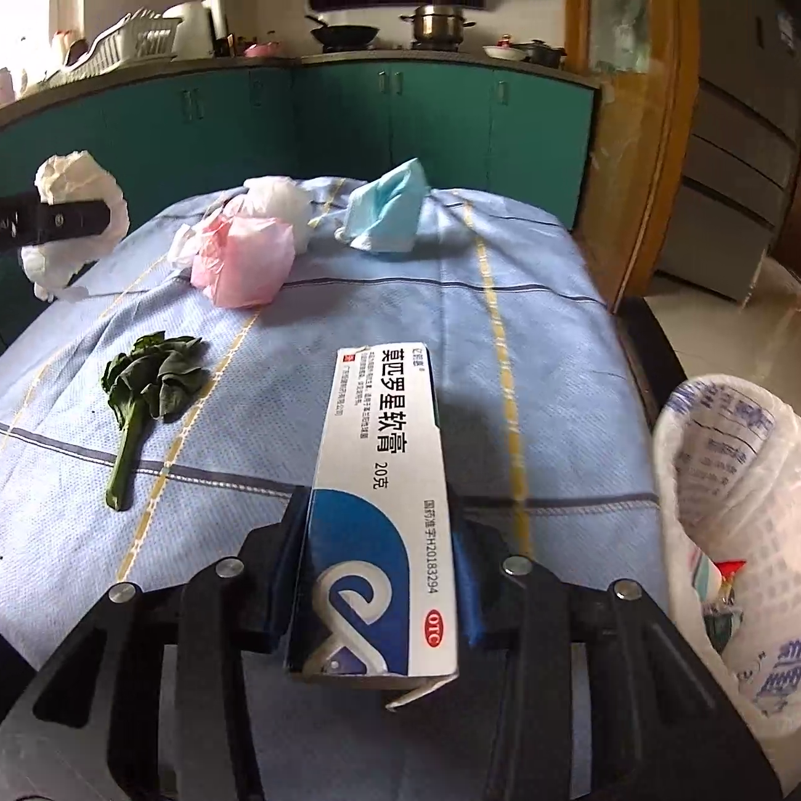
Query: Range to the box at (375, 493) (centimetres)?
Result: 10.4
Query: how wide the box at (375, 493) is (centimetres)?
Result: 3.9
